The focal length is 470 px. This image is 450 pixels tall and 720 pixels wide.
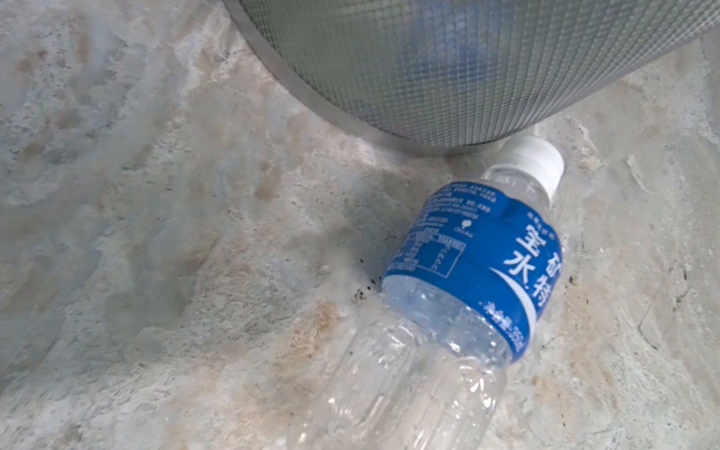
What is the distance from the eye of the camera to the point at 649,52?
0.15m

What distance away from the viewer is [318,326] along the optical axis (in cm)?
20.7

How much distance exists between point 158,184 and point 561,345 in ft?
0.70

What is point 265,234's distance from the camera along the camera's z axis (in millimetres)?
207

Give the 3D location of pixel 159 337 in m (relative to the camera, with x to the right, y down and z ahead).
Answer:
(-0.080, 0.042, 0.185)

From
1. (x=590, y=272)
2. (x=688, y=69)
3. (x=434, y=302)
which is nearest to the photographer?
(x=434, y=302)

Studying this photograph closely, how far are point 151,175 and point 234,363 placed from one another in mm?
80

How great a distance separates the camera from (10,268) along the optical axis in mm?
173

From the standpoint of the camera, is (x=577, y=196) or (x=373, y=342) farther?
(x=577, y=196)

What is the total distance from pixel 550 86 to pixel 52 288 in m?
0.20

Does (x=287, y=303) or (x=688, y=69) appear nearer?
(x=287, y=303)

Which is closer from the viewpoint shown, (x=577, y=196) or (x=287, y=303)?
(x=287, y=303)

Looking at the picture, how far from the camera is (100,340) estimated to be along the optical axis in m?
0.18

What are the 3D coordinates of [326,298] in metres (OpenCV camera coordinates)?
(-0.015, 0.032, 0.210)

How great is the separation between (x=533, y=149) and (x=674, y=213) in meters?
0.15

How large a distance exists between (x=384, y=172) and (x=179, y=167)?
9.3 centimetres

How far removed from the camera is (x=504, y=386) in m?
0.23

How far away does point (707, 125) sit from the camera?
318mm

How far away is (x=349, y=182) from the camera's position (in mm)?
225

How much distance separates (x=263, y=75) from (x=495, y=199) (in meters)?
0.12

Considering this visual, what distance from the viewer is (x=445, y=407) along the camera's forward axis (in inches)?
8.63

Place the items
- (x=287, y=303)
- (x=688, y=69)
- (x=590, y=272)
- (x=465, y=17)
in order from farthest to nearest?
(x=688, y=69) > (x=590, y=272) > (x=287, y=303) > (x=465, y=17)

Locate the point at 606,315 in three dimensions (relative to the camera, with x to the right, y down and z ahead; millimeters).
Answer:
(140, 49, 262)
